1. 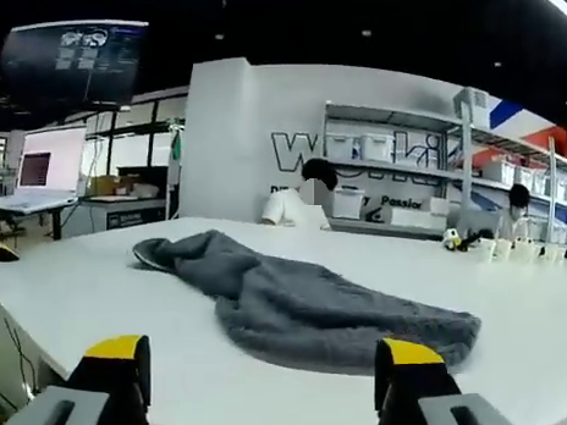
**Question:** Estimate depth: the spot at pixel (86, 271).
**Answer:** 40.9 centimeters

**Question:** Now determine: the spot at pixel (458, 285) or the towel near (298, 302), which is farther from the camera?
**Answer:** The spot at pixel (458, 285)

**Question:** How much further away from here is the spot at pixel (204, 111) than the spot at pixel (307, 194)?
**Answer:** 150.3 centimeters

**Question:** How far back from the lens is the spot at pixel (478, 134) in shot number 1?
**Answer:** 275.3 centimeters

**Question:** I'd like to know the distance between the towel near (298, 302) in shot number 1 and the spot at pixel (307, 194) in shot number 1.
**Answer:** 145.8 centimeters

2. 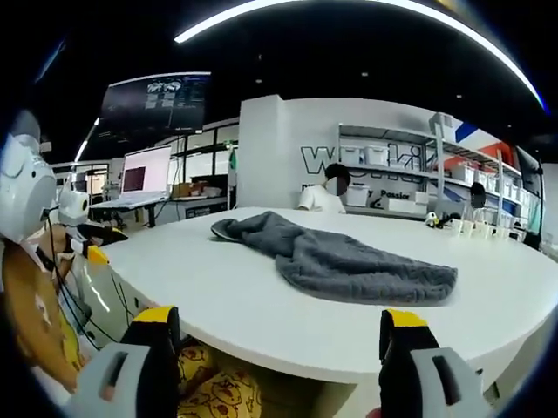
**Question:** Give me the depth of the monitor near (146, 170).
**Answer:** 69.3 centimeters

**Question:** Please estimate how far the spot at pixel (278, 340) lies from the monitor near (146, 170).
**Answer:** 91.7 centimeters

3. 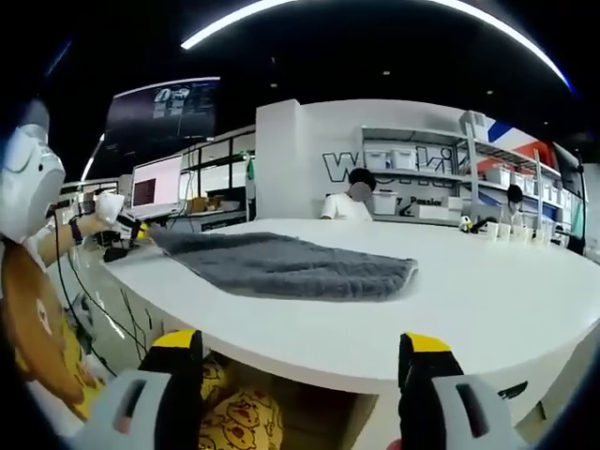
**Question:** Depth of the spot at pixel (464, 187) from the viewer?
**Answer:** 269.8 centimeters

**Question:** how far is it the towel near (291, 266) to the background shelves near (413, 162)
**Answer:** 259.9 centimeters

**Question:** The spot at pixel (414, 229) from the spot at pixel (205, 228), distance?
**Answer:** 241.5 centimeters

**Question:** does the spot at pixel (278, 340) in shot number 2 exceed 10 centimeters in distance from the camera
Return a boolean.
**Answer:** True

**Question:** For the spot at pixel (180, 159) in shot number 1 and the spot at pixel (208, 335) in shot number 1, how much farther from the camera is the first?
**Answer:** 281.0 centimeters

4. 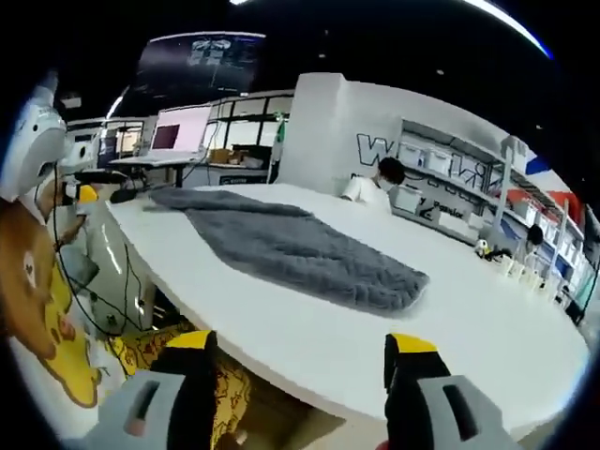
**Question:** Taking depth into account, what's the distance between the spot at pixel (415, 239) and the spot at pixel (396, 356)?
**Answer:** 71.8 centimeters

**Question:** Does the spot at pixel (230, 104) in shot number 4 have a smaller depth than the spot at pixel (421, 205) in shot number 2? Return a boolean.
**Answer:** False

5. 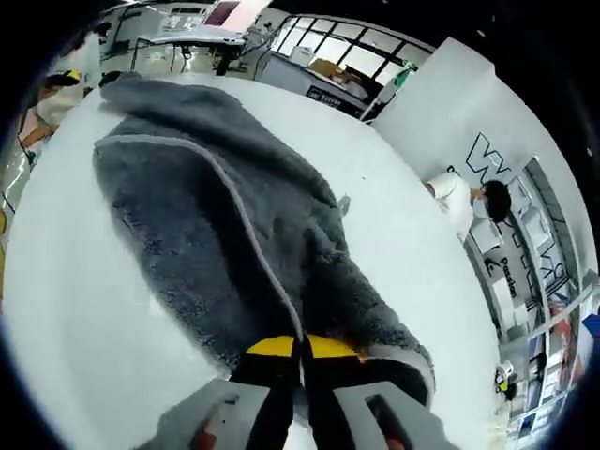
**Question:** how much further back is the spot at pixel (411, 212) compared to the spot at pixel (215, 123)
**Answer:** 24.5 centimeters

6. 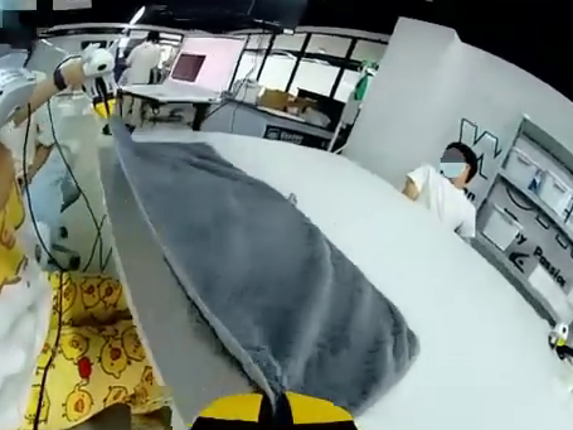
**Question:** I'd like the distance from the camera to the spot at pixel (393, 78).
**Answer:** 289.5 centimeters

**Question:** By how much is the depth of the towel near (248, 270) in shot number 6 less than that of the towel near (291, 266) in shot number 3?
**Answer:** 7.9 centimeters

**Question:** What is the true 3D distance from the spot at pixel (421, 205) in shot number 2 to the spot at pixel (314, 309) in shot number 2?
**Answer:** 308.9 centimeters

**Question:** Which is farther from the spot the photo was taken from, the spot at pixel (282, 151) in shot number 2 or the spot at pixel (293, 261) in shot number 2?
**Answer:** The spot at pixel (282, 151) in shot number 2

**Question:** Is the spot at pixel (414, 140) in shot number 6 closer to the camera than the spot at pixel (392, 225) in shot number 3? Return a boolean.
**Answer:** False

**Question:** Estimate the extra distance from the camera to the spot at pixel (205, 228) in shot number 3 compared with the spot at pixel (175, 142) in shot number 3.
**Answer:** 173.2 centimeters

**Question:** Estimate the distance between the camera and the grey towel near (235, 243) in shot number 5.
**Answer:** 13.9 centimeters

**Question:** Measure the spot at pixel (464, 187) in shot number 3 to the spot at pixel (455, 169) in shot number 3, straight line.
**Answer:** 38.8 centimeters

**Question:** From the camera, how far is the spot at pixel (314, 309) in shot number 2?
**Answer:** 23.6 centimeters

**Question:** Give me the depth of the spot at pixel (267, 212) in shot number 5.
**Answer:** 18.0 centimeters

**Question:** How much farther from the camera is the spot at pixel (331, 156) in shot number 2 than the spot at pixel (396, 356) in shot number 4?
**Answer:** 319.2 centimeters

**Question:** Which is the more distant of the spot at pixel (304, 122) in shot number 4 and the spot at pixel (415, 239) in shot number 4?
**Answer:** The spot at pixel (304, 122) in shot number 4

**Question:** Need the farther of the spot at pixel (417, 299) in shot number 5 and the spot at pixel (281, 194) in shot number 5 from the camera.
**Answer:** The spot at pixel (417, 299) in shot number 5

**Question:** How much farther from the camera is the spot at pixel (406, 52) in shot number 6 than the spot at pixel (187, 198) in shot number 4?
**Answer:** 226.9 centimeters

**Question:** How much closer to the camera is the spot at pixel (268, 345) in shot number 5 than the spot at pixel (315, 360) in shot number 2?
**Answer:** 5.5 centimeters

